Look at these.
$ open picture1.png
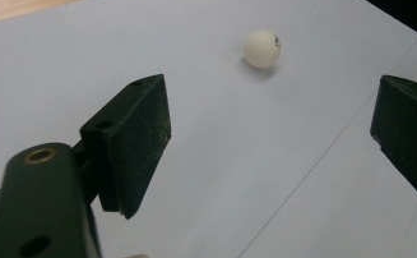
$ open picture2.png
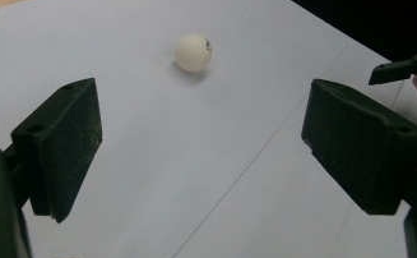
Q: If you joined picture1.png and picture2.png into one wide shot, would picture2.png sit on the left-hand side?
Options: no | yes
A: no
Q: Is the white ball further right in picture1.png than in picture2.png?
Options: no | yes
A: yes
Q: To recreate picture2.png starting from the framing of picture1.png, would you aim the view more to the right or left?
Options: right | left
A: right
